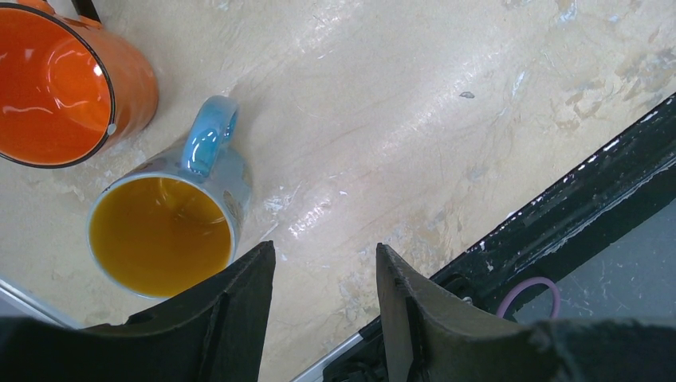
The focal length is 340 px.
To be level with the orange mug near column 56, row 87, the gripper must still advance 0.15 m.
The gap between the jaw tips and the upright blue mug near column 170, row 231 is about 0.18 m.
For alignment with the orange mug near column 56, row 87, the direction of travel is left.
